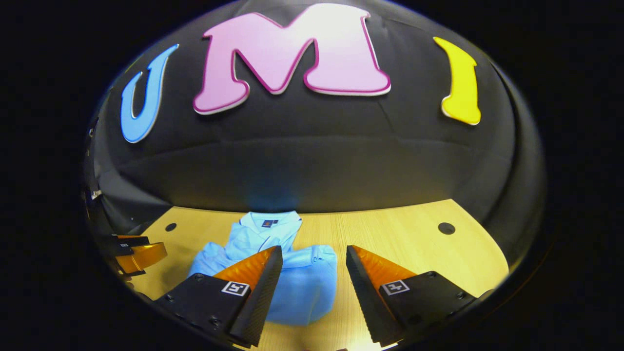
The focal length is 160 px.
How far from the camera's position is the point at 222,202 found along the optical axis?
0.41m

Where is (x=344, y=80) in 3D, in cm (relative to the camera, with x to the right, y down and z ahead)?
(5.5, -19.2, 21.1)

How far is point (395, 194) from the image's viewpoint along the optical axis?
37.0cm

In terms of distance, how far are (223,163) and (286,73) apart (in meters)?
0.25

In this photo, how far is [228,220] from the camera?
411 mm

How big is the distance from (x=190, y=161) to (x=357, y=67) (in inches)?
17.28

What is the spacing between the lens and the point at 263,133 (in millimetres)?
272

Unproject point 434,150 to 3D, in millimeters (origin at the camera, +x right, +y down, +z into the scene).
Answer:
(285, -76, 279)

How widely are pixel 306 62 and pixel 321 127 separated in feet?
0.46

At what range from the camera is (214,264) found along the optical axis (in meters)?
0.25

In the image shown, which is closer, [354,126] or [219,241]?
[354,126]

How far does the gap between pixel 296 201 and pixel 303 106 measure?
256 mm

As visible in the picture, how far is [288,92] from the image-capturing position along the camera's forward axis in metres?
0.23

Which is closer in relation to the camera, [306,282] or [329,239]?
[306,282]

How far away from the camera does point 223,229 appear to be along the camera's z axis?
0.37m

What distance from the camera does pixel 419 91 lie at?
0.20 m

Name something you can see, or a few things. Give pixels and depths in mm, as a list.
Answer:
- shirt [302,282]: 222 mm
- table [414,243]: 270 mm
